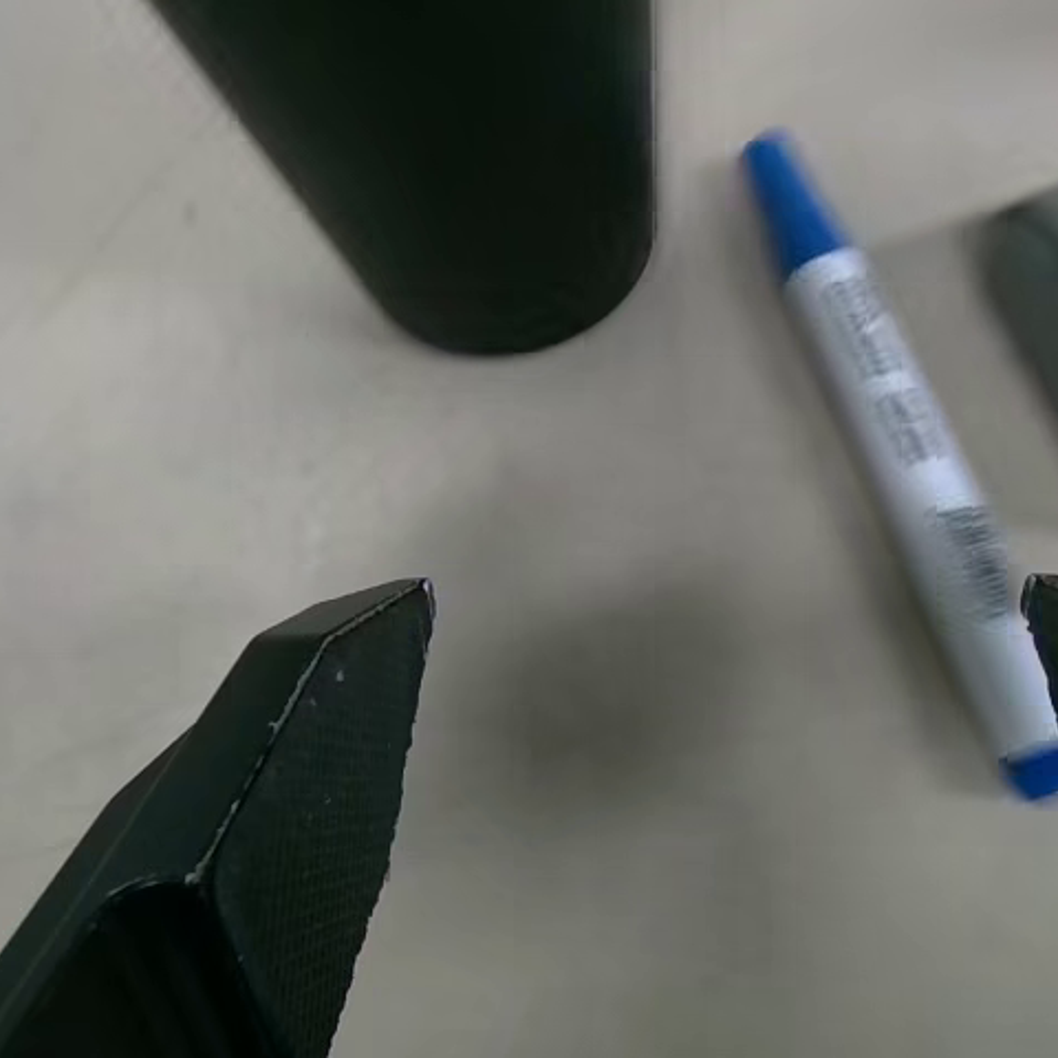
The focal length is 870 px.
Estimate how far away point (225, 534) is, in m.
0.163
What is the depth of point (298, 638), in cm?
7.5
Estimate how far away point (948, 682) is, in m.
0.143
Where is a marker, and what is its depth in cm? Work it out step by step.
Pixel: (909, 455)
Opposite edges: (870, 484), (958, 444)
Span in pixels = sqrt((958 - 870)^2 + (484 - 444)^2) = 97 px
Physical span ≈ 1.6 cm
Depth = focal length * physical span / span in pixels = 870 * 1.6 / 97 = 14.4 cm
